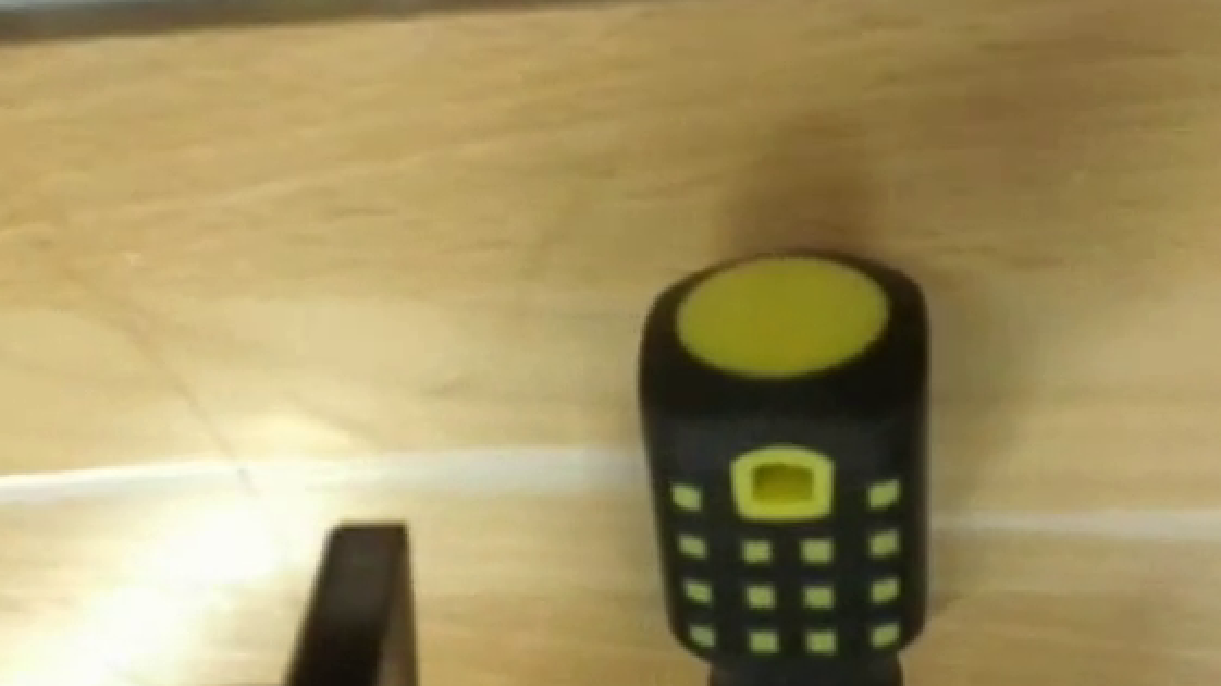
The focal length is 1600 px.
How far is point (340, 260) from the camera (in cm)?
18.5
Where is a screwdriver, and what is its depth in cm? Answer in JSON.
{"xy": [786, 332], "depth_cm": 15.1}
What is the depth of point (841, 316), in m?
0.15
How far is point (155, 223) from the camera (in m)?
0.18
